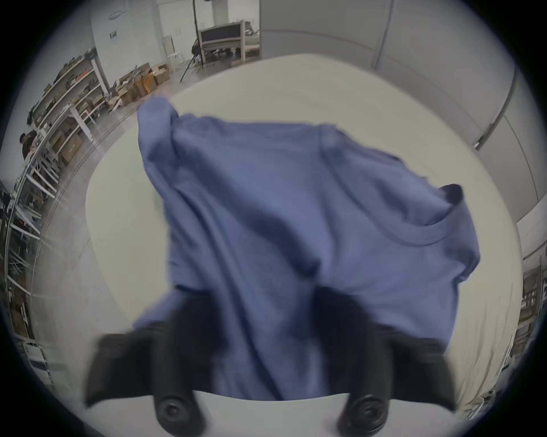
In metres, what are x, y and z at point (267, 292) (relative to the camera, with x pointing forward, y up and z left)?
(0.132, -0.064, 0.006)

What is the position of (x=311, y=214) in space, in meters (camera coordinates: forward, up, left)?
(0.152, 0.004, -0.036)

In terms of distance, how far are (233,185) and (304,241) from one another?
0.084 m

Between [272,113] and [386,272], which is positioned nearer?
[386,272]

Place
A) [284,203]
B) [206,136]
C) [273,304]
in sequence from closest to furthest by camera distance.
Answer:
[273,304]
[284,203]
[206,136]

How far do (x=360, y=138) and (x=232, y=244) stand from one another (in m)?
0.205

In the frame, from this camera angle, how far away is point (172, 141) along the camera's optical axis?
168 millimetres

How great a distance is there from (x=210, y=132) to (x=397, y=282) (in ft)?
0.953

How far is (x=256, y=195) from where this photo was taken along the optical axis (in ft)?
0.488

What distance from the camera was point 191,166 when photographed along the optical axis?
0.548 ft

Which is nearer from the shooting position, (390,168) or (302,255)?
(302,255)

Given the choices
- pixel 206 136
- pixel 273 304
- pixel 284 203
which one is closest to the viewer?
pixel 273 304

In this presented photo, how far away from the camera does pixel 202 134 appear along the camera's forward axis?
18.1 cm

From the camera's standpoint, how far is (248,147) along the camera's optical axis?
0.178 m

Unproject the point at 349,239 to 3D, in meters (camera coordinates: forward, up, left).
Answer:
(0.145, -0.020, -0.074)

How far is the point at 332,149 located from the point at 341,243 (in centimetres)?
11.5

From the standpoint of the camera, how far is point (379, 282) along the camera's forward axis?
0.135 m

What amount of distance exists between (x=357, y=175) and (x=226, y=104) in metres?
0.215

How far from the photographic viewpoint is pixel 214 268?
134 millimetres

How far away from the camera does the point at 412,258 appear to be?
14.1 centimetres

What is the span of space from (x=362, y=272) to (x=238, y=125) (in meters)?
0.233

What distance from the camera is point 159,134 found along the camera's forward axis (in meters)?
0.159

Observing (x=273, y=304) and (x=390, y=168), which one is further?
(x=390, y=168)
